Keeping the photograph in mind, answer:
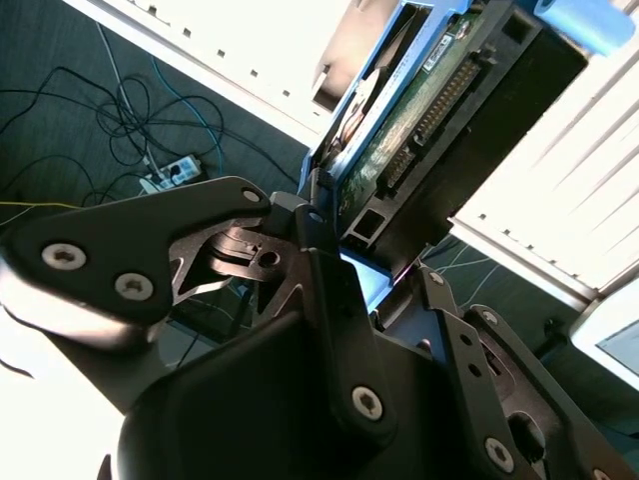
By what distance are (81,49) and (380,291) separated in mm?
1453

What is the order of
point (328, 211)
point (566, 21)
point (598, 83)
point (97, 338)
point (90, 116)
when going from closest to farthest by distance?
point (97, 338) < point (566, 21) < point (328, 211) < point (598, 83) < point (90, 116)

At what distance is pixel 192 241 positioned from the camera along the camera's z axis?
0.092 metres

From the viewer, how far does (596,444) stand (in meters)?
0.091

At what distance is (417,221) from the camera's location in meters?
0.129

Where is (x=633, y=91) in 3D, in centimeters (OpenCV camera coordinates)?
(32.3, -15.0, 40.1)

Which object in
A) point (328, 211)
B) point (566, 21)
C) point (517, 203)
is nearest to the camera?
point (566, 21)

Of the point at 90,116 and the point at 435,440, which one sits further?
the point at 90,116

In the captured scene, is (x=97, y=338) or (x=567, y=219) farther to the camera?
(x=567, y=219)

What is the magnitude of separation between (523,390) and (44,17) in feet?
5.104

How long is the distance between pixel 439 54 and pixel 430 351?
0.090 meters

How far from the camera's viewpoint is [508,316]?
63.83 inches

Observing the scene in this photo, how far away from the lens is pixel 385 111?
0.144 meters

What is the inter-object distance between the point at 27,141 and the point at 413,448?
1717 mm

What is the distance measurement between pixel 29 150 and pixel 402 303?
1.687 meters

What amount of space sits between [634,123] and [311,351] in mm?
500

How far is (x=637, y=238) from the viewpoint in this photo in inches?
19.06

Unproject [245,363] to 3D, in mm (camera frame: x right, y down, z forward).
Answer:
(-13, 22, 69)

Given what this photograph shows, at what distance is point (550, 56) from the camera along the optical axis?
0.329ft

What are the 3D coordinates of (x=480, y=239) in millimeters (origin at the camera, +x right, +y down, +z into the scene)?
(209, 2, 508)

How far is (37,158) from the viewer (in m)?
1.411

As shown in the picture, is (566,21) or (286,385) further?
(566,21)

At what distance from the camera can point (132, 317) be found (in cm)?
6.4
